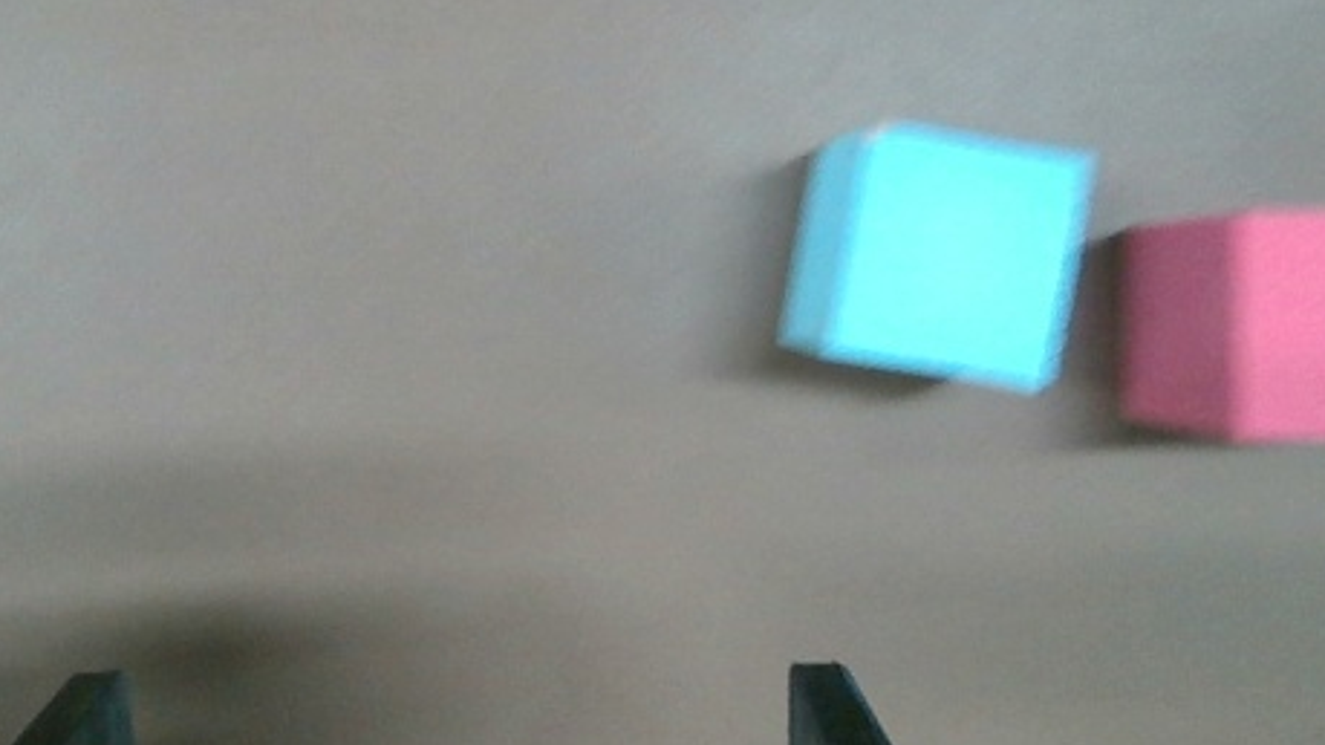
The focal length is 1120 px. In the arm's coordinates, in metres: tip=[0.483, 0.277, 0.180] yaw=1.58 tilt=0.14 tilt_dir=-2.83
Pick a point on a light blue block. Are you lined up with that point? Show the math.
Light blue block: pixel (939, 249)
Going straight down, the gripper lands at: (523, 477)
Error right in the picture ≈ 0.111 m
Error up in the picture ≈ 0.068 m
Picture right, in the arm's axes = (cos(yaw), sin(yaw)) = (cos(1.58), sin(1.58)) = (-0.009, 1.000)
Picture up, in the arm's axes = (-sin(yaw), cos(yaw)) = (-1.000, -0.009)
Move = error right · picture right + error up · picture up = 0.111 · (-0.009, 1.000) + 0.068 · (-1.000, -0.009) = (-0.069, 0.110) m
Target = tip + move = (0.483, 0.277) + (-0.069, 0.110) = (0.414, 0.387) m
Distance to move = √((-0.069)² + 0.110²) = 0.130 m
Lined up (within 0.02 m)? 0.130 ≥ 0.02, so no
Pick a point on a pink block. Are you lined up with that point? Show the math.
Pink block: pixel (1271, 321)
Going straight down, the gripper lands at: (523, 477)
Error right in the picture ≈ 0.196 m
Error up in the picture ≈ 0.048 m
Picture right, in the arm's axes = (cos(yaw), sin(yaw)) = (cos(1.58), sin(1.58)) = (-0.009, 1.000)
Picture up, in the arm's axes = (-sin(yaw), cos(yaw)) = (-1.000, -0.009)
Move = error right · picture right + error up · picture up = 0.196 · (-0.009, 1.000) + 0.048 · (-1.000, -0.009) = (-0.050, 0.196) m
Target = tip + move = (0.483, 0.277) + (-0.050, 0.196) = (0.433, 0.473) m
Distance to move = √((-0.050)² + 0.196²) = 0.202 m
Lined up (within 0.02 m)? 0.202 ≥ 0.02, so no
